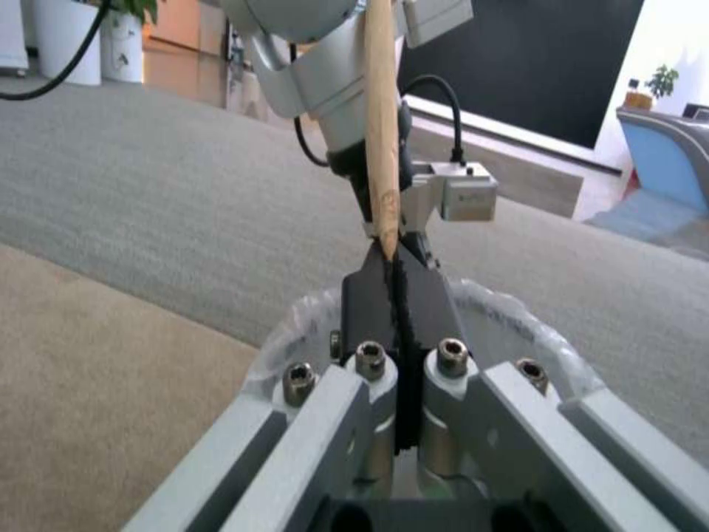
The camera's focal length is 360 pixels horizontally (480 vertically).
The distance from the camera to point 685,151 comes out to 3.10m.
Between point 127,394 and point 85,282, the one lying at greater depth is point 85,282.
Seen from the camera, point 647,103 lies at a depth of 3.35m.
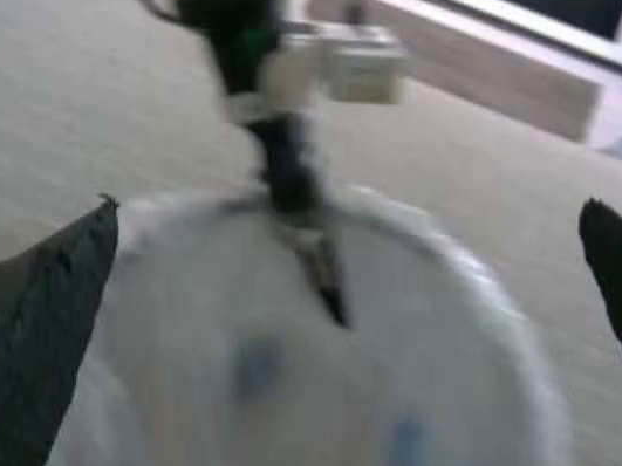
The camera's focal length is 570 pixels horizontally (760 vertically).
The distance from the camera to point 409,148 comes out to 1.61m.
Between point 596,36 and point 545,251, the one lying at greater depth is point 596,36.
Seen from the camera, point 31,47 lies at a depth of 1.51m.
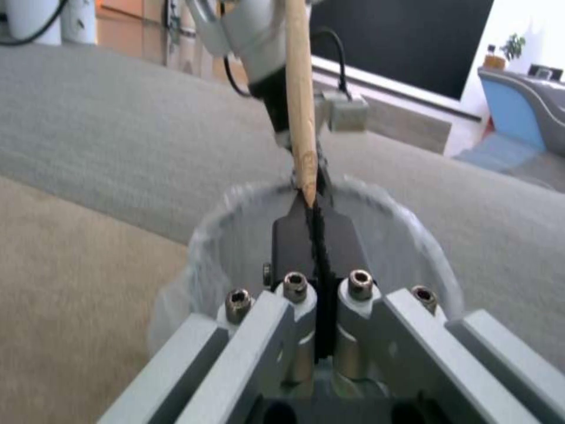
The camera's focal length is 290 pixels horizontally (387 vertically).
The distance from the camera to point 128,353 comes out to 0.52m.
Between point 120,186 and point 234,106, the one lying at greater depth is point 234,106.
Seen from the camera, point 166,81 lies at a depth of 2.23m.
